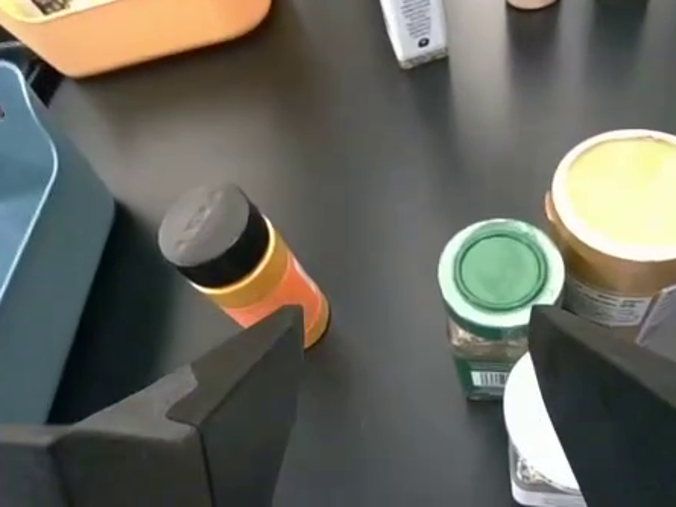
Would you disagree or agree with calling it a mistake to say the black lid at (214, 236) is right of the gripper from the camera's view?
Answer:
agree
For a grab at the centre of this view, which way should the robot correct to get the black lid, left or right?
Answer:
left
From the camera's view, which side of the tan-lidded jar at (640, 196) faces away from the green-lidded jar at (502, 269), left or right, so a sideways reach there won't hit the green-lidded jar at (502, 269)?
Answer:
right
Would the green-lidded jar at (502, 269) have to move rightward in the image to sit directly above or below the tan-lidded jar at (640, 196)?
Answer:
yes
